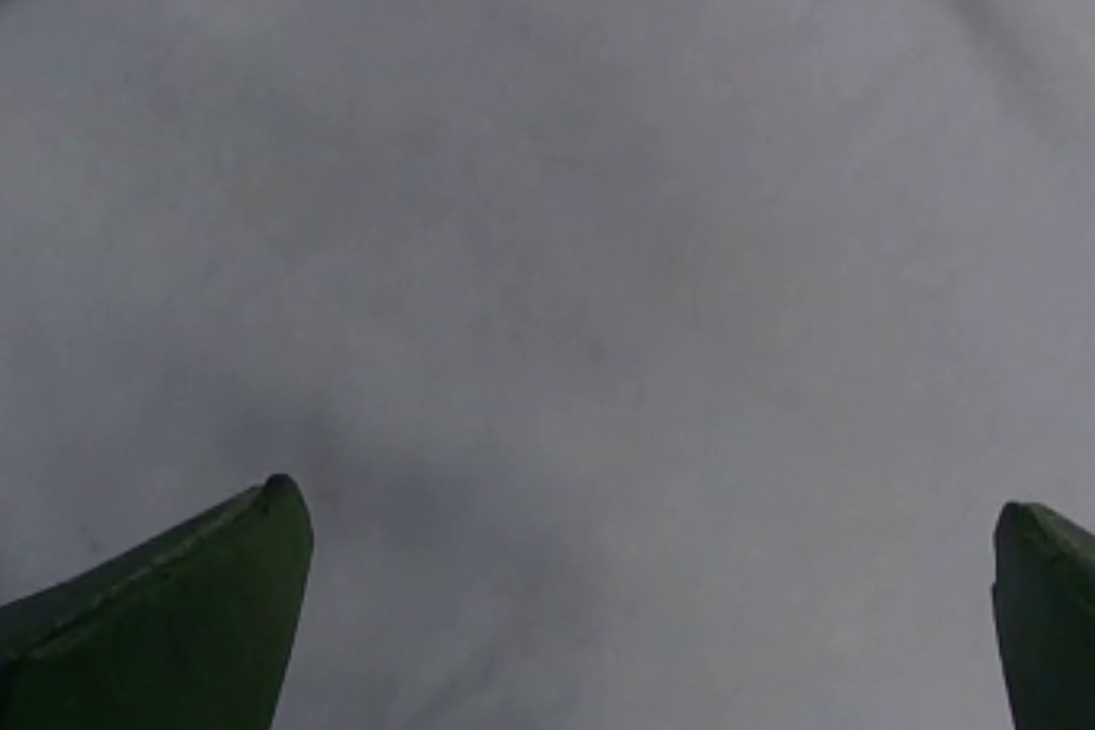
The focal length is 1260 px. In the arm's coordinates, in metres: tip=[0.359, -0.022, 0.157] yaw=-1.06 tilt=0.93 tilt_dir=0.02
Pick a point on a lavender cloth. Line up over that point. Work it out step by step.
Lavender cloth: pixel (689, 100)
Going straight down, the gripper lands at: (316, 399)
Offset right in the image ≈ 0.091 m
Offset up in the image ≈ 0.070 m
Image right, in the arm's axes = (cos(yaw), sin(yaw)) = (cos(-1.06), sin(-1.06)) = (0.489, -0.872)
Image up, in the arm's axes = (-sin(yaw), cos(yaw)) = (0.872, 0.489)
Move = offset right · image right + offset up · image up = 0.091 · (0.489, -0.872) + 0.070 · (0.872, 0.489) = (0.106, -0.045) m
New position = tip + move = (0.359, -0.022) + (0.106, -0.045) = (0.465, -0.067) m
Length of the move = √(0.106² + (-0.045)²) = 0.115 m
Lined up before moving (within 0.02 m)? 0.115 ≥ 0.02, so no
